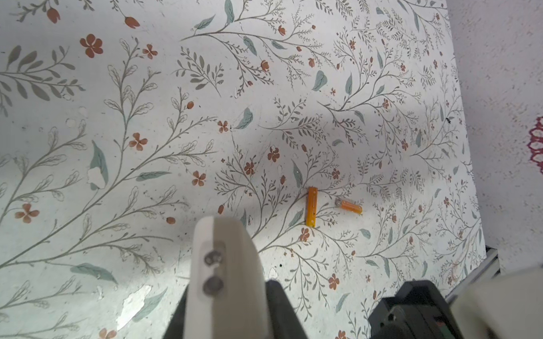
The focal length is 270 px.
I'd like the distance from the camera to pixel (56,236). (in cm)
About 17.5 centimeters
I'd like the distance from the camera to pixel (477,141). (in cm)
About 67.8 centimeters
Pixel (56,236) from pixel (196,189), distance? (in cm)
About 10.9 centimeters
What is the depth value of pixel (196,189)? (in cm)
About 24.3 centimeters
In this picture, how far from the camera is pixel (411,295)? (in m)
About 0.167 meters
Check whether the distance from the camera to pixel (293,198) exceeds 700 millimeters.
No
